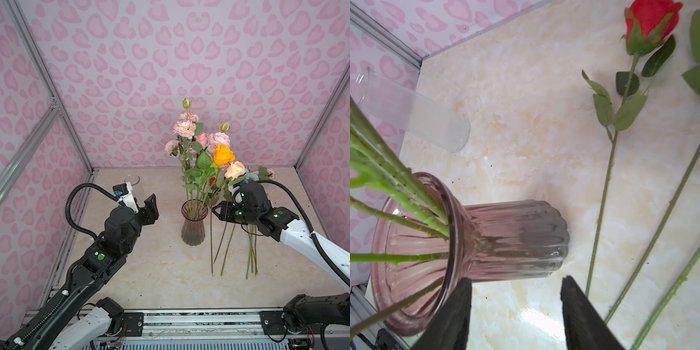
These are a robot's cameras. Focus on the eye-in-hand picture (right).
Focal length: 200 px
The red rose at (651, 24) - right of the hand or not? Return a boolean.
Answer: true
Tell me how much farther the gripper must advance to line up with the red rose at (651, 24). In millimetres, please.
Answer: 228
